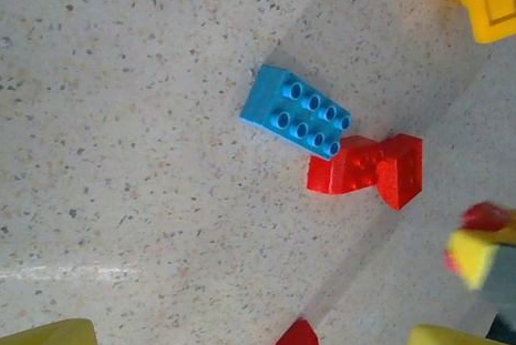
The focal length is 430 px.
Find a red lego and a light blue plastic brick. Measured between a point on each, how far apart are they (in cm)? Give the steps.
Red lego: at (389, 164), depth: about 30.6 cm
Light blue plastic brick: at (282, 104), depth: about 22.2 cm
Offset across the image: about 8.7 cm
Depth offset = 30.6 - 22.2 = 8.4 cm
Distance = sqrt(offset across the image^2 + depth offset^2) = sqrt(8.7^2 + 8.4^2) = 12.1 cm
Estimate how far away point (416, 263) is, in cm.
43.9
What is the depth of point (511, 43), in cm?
40.2
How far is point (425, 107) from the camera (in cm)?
34.6
